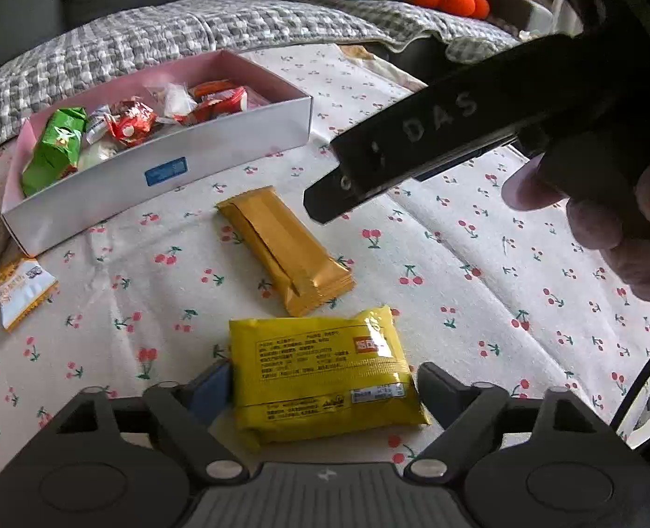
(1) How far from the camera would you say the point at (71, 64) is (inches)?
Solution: 12.0in
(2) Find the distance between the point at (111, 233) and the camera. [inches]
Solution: 8.2in
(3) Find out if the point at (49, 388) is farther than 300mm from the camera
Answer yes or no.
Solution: no
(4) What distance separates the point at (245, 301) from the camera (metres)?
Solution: 0.181m
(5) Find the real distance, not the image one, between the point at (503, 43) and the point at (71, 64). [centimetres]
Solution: 74.4cm
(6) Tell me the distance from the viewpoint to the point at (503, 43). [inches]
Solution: 20.7in
